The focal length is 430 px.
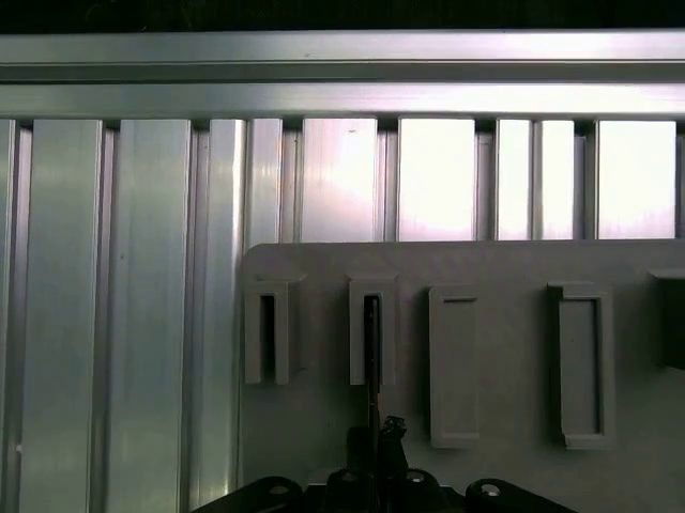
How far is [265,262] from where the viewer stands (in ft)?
0.56

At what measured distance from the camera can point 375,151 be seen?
0.17 m

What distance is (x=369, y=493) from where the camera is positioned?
0.343ft

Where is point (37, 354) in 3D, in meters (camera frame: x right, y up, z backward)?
(-0.131, -0.040, -0.181)

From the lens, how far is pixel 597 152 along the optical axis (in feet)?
0.56

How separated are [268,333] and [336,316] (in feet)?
0.10

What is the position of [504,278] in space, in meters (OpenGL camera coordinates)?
(0.064, -0.006, -0.165)

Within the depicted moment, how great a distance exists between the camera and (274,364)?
15.8cm

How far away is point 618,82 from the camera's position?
170mm

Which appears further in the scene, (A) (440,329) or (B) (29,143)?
(B) (29,143)

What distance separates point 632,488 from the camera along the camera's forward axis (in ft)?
0.53

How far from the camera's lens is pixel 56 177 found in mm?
181

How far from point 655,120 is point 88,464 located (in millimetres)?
276

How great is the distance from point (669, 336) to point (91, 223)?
236 mm

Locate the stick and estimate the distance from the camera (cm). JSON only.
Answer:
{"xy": [370, 353], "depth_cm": 15.0}

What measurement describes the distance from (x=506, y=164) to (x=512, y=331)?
67 millimetres
